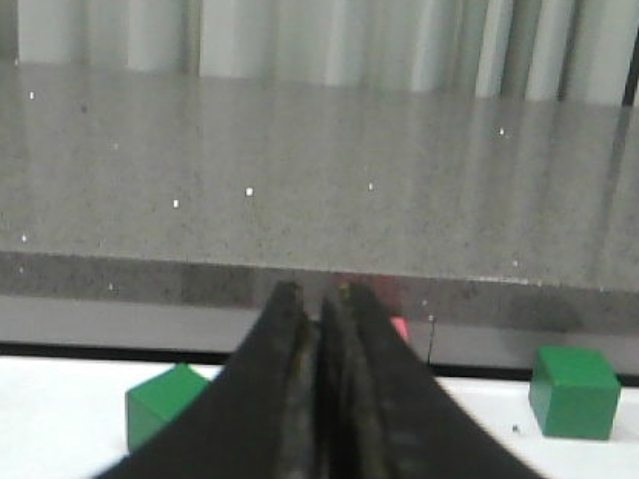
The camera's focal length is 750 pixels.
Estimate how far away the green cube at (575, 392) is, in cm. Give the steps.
True size ~ 6.4 cm
Edges: (531, 388), (618, 397)
Apparent size = sqrt((618 - 531)**2 + (397 - 388)**2) = 87 px
Distance from the camera = focal length * true size / apparent size = 750 * 6.4 / 87 = 55.2 cm
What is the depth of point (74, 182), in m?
0.713
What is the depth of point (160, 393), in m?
0.499
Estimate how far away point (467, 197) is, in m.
0.748
